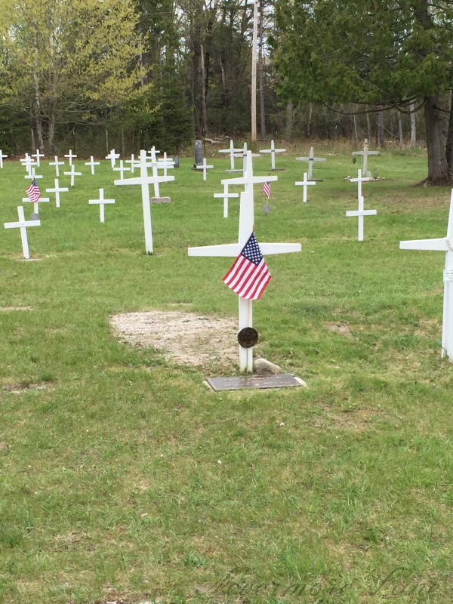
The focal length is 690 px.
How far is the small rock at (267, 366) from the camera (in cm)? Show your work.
Opposite edges: (253, 368), (281, 369)
Physical size ≈ 24.6 cm
Apparent size = sqrt((281 - 253)^2 + (369 - 368)^2) = 28 px
Distance from the camera = focal length * physical size / apparent size = 690 * 24.6 / 28 = 606.2 cm
